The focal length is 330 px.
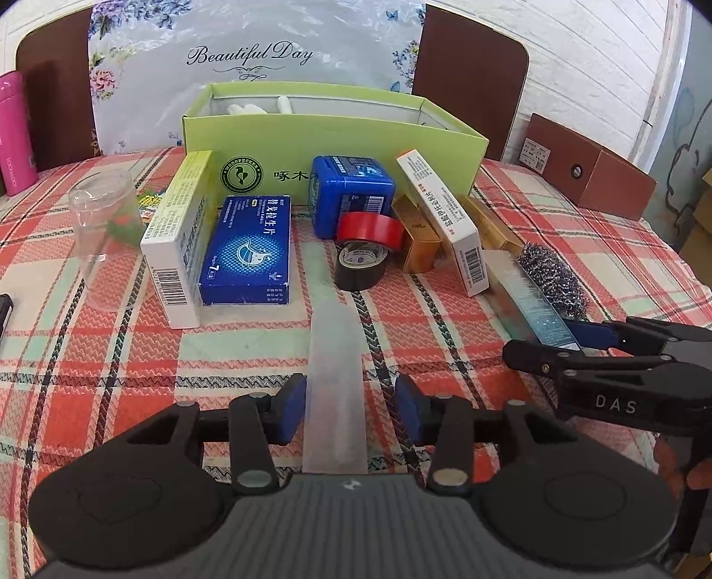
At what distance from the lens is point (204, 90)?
278mm

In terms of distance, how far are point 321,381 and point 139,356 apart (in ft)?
0.352

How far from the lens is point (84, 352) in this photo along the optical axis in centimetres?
15.3

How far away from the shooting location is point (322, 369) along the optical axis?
0.167 m

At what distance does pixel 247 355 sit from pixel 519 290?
192 mm

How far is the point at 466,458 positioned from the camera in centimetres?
6.6

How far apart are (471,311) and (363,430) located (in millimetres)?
128

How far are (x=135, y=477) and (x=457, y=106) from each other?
1.906 ft

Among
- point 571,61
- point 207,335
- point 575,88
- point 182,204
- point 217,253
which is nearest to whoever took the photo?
point 182,204

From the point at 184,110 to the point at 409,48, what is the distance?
338mm

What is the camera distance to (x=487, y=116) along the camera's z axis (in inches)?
18.63

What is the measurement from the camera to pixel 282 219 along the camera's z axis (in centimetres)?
24.3

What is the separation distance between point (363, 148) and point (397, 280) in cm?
12.1

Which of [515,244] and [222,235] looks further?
[515,244]

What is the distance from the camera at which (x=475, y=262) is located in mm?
209

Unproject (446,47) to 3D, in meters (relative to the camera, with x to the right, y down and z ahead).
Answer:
(0.145, -0.387, 0.379)

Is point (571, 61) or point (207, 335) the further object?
point (571, 61)

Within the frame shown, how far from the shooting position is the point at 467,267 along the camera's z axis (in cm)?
21.2

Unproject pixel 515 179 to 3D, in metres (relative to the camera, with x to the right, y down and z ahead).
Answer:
(0.260, -0.193, 0.454)

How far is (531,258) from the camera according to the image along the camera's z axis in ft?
0.801

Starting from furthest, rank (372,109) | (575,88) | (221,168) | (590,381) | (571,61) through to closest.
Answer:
(575,88)
(571,61)
(372,109)
(221,168)
(590,381)

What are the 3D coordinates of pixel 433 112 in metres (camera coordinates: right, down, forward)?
(0.104, -0.240, 0.361)

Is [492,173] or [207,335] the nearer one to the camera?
[207,335]
